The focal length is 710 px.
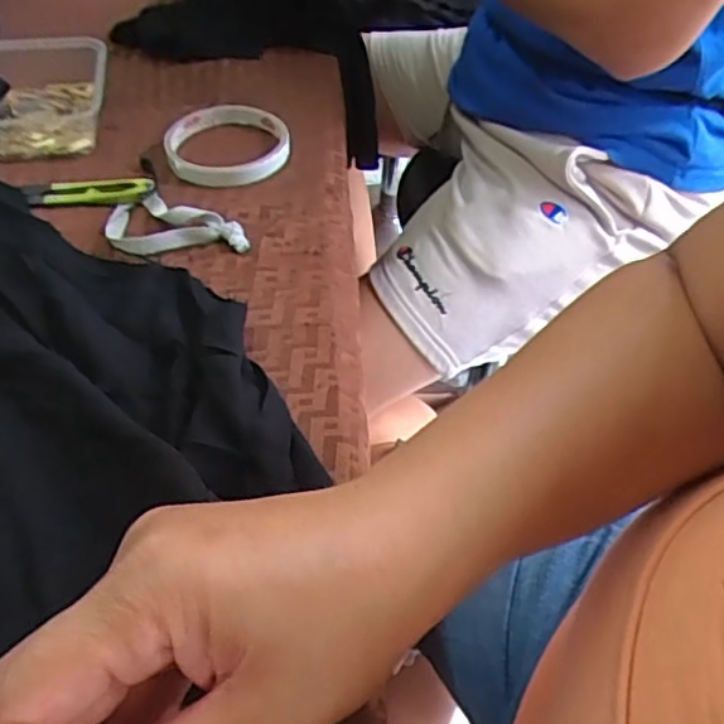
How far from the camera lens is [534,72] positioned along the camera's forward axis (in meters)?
0.675

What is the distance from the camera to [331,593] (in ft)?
0.563

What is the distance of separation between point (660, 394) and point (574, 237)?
421 millimetres

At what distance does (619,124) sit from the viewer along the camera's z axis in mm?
627

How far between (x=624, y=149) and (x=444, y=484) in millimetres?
529

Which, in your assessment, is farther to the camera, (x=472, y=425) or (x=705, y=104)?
(x=705, y=104)

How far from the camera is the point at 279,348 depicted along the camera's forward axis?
1.221 feet

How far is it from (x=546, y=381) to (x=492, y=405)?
1.01 inches

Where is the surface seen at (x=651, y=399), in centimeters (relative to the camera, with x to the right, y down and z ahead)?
(10.3, 1.3, 25.2)

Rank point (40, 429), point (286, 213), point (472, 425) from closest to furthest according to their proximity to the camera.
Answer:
point (472, 425) → point (40, 429) → point (286, 213)

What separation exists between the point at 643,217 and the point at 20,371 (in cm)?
54.1

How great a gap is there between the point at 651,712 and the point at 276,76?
53.2 centimetres

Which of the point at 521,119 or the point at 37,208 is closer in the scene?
the point at 37,208

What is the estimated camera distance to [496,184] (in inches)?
26.79

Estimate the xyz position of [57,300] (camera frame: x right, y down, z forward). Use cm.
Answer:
(-16.3, -3.3, 37.7)

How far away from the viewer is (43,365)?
34.6 centimetres

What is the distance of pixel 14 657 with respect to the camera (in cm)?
15.4

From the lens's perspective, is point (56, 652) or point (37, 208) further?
point (37, 208)

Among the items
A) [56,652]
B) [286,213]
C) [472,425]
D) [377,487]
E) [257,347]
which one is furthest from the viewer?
[286,213]

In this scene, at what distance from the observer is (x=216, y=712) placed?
16.6cm

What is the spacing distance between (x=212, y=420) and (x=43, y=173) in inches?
10.51

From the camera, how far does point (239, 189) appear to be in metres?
0.469

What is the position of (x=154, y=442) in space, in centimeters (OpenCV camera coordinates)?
(-8.9, 3.4, 30.3)
